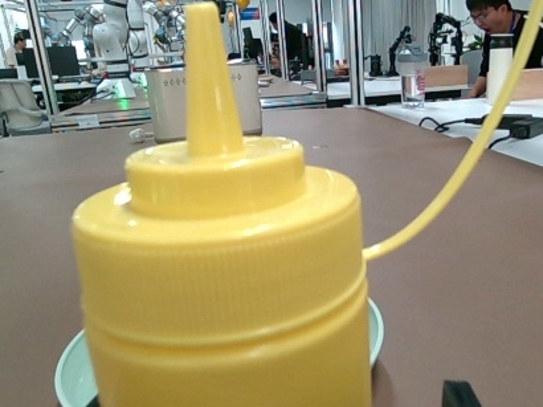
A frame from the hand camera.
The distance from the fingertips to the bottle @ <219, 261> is 98 mm.
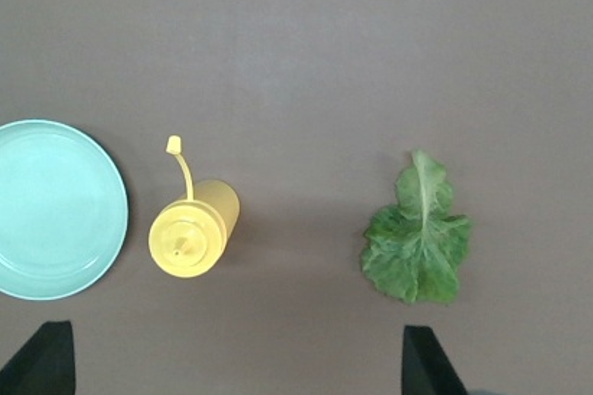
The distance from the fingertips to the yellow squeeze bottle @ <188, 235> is 299 mm.
